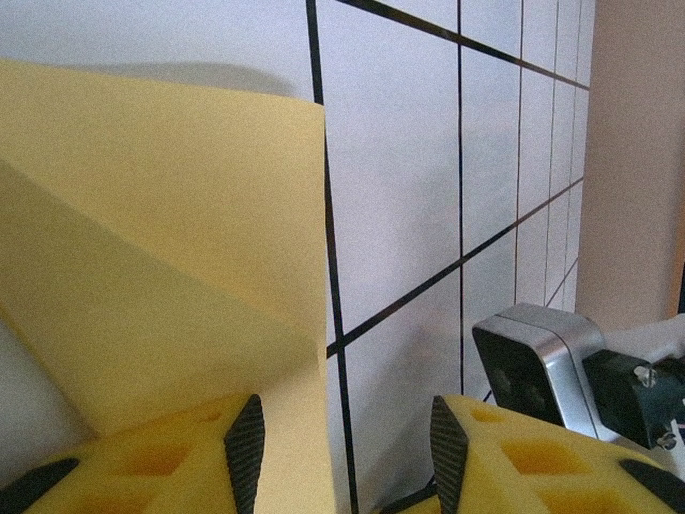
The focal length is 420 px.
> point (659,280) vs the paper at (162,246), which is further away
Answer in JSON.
{"result": "point (659,280)"}
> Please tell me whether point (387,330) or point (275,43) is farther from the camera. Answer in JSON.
{"result": "point (387,330)"}
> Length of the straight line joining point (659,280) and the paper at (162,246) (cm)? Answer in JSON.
{"result_cm": 64.7}
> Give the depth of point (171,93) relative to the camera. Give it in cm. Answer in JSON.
{"result_cm": 7.9}
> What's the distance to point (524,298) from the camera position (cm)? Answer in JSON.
{"result_cm": 32.4}
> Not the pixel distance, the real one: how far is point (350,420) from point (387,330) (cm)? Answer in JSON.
{"result_cm": 3.4}
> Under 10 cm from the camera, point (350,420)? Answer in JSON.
{"result": false}
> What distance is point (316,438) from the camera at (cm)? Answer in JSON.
{"result_cm": 12.4}
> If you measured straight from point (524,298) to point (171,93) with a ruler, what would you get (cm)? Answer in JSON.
{"result_cm": 30.7}
